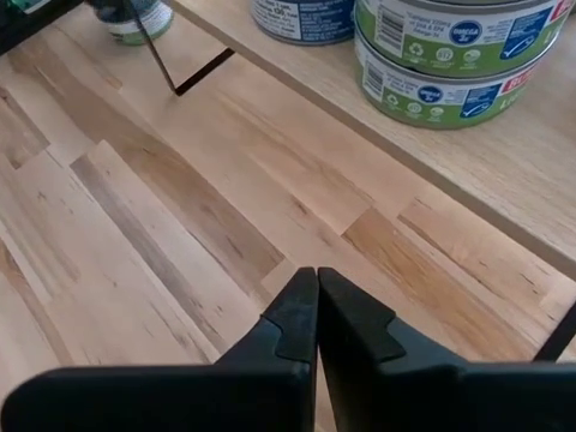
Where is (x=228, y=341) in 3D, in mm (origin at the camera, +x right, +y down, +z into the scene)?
(-45, 96, 298)

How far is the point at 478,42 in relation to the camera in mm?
136

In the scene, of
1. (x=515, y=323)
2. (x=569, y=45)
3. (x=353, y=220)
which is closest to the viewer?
(x=569, y=45)

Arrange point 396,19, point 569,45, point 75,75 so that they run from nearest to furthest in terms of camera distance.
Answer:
point 396,19
point 569,45
point 75,75

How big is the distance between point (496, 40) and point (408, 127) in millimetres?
57

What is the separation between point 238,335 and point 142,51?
350mm

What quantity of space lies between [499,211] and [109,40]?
1.580 ft

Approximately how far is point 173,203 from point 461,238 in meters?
0.249

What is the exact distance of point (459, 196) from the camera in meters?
0.174

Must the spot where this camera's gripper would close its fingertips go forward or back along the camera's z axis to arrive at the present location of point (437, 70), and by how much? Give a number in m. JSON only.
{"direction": "forward", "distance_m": 0.040}

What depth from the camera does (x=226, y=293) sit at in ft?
1.033

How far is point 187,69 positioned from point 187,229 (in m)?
0.197

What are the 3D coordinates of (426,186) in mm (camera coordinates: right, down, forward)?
(118, -25, 334)

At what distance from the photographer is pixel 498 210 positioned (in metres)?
0.164

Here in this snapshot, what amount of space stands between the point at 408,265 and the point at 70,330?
0.279 m

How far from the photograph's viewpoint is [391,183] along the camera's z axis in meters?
0.340

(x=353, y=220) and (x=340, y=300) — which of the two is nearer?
(x=340, y=300)

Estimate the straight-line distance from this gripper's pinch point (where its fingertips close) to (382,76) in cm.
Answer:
10.4

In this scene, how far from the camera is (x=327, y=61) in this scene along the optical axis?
0.691 feet

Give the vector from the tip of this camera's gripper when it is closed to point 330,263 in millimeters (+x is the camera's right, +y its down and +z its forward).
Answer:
(25, 19, 206)

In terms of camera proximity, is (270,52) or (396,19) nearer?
(396,19)

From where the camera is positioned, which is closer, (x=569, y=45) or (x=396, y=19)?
(x=396, y=19)

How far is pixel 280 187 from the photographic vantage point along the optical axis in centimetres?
35.1

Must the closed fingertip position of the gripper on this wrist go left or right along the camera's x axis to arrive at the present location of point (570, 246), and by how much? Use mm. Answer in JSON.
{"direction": "right", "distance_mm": 102}

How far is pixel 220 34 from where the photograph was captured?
23.8 centimetres

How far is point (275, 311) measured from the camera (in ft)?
0.254

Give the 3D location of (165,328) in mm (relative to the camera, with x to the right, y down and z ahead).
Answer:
(-98, 89, 308)
